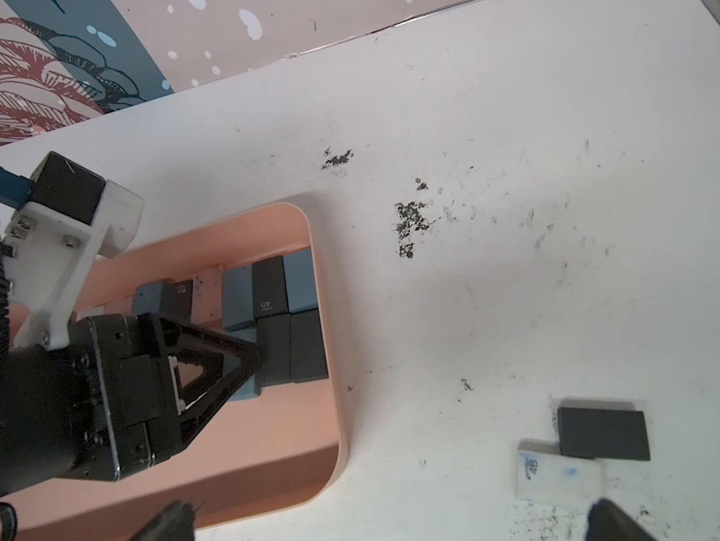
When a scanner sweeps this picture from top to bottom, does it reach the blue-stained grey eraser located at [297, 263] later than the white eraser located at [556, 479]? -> no
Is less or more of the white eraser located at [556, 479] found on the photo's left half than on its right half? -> less
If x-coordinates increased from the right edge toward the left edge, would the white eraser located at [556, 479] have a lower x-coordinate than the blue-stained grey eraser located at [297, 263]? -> yes
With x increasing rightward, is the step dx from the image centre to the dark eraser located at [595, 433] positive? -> yes
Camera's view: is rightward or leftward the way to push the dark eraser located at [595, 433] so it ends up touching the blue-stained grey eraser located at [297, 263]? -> leftward
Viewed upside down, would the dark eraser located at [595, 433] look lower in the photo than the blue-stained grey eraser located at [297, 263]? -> no
